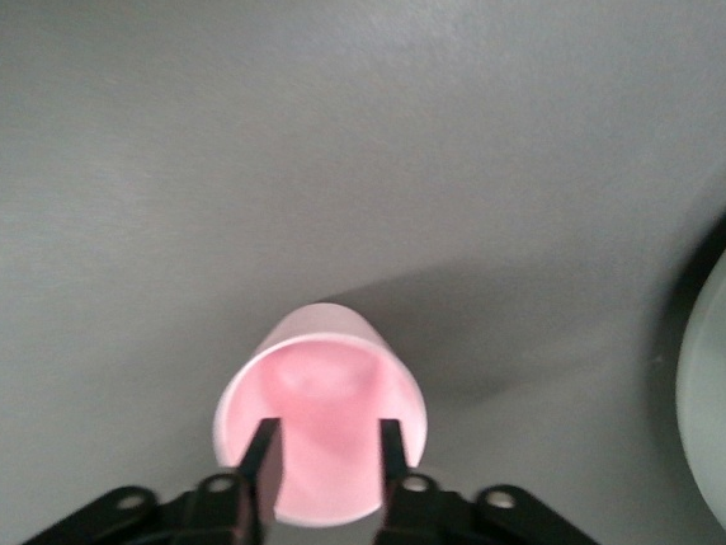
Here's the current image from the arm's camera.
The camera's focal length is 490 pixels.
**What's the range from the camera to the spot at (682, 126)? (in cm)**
22.4 centimeters

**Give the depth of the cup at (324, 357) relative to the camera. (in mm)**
229 millimeters

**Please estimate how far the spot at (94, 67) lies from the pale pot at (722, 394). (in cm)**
31.2 centimeters

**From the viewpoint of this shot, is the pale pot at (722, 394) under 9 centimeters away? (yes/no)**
no

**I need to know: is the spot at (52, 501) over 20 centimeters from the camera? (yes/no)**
yes

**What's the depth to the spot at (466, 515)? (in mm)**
112 millimeters

